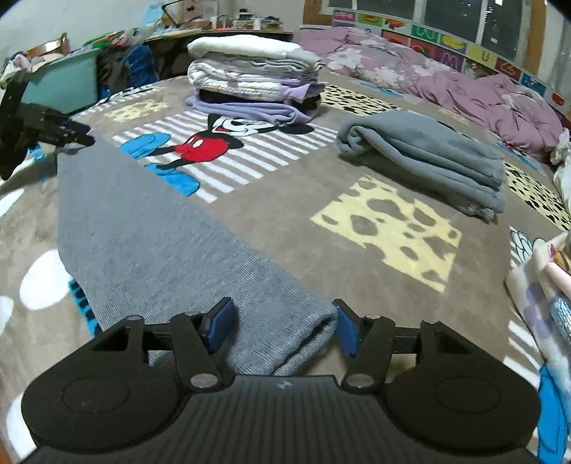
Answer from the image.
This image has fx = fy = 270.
Prompt: Let me know the depth of the purple duvet near (446,82). Measure in millimeters.
Response: 883 mm

Prompt: Depth of the grey knit garment near (150,243) from the viewer (millimeters)?
Response: 169 mm

Prompt: Find the depth of the spot at (344,58). Measure in millimeters.
Response: 1054 mm

Prompt: Tell me how much more distant the Mickey Mouse blanket near (286,200) is than the spot at (294,288). Measure in millimeters.
Response: 115 mm

Prompt: how far away is the spot at (494,218) from the camera in this shot
Measure in millimeters.
Response: 288 mm

Prompt: From where this photo was taken, how far away is the folded grey blanket near (428,157) (millimeters)?
Response: 283 mm

Prompt: Depth estimate for the spot at (420,186), please. Measure in millimeters.
Response: 301 mm

